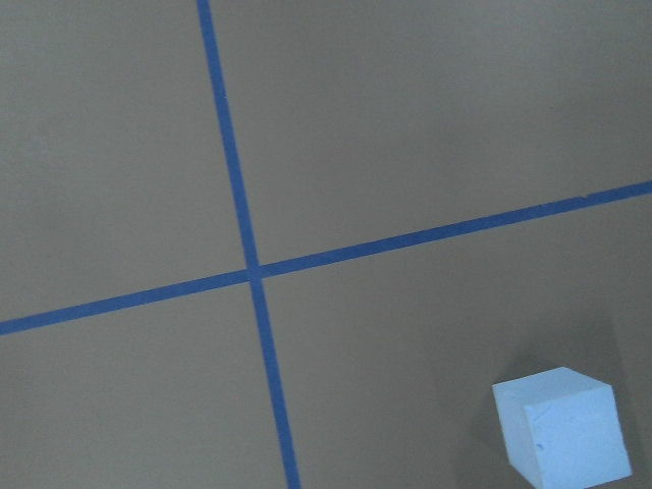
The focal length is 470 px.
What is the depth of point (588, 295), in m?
0.373
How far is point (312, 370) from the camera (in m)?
0.363
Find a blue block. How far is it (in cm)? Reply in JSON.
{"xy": [557, 413], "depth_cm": 31.2}
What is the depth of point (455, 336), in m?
0.368
